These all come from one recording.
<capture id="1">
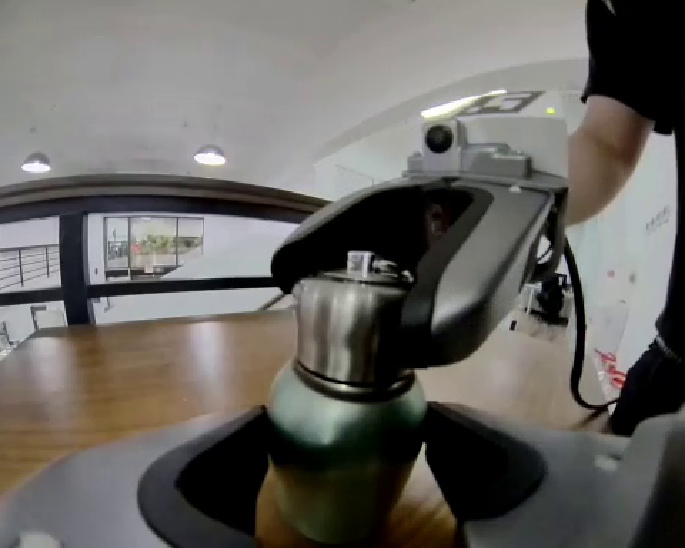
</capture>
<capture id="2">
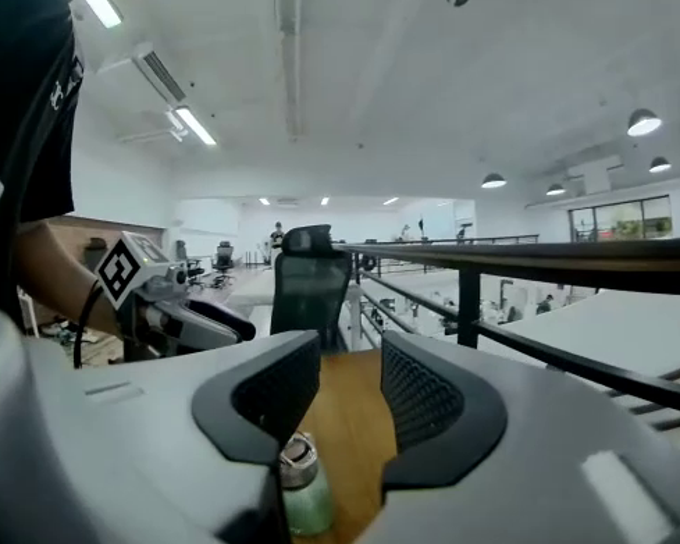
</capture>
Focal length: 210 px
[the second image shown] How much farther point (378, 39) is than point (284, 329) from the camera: 0.38 m.
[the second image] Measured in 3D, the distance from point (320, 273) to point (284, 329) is 0.38 m.
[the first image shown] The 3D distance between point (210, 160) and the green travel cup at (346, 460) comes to 4.13 m.
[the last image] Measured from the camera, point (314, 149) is 3.89 m away.
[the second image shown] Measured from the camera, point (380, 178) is 4.22 m away.
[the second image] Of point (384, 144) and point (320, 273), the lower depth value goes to point (320, 273).
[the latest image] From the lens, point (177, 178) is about 3.80 m away.
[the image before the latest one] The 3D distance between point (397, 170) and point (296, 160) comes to 1.94 m.
